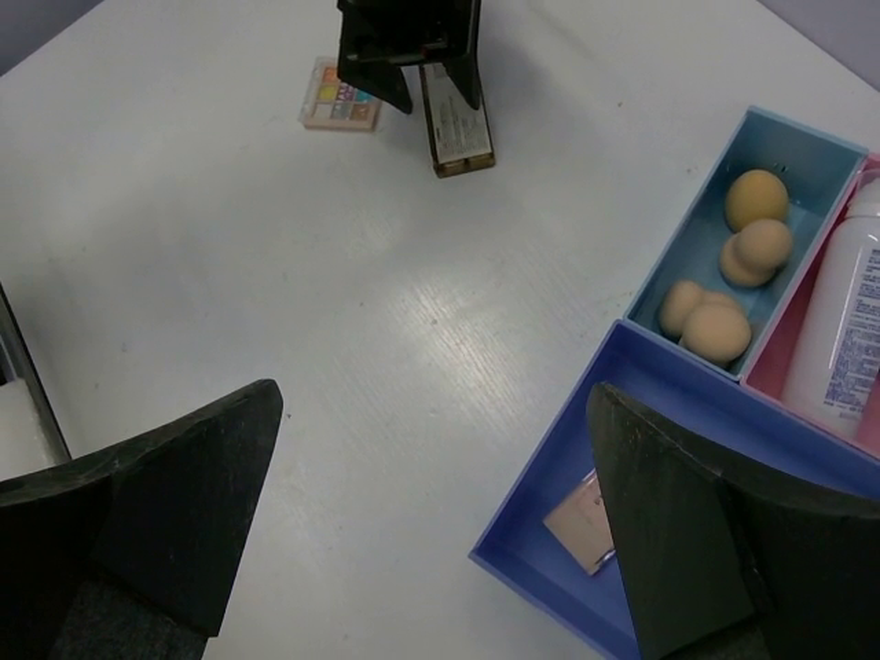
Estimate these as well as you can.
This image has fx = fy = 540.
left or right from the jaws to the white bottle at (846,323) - right
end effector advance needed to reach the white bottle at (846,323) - 12 centimetres
